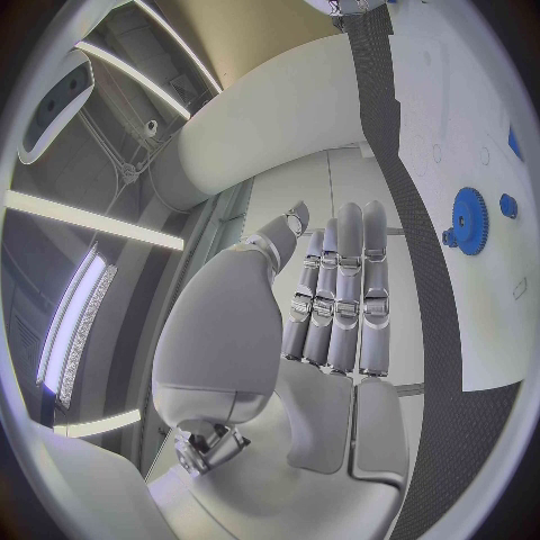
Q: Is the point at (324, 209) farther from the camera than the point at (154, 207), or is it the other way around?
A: point at (154, 207)
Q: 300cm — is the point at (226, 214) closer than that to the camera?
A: Yes.
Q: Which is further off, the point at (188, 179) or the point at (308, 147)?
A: point at (188, 179)
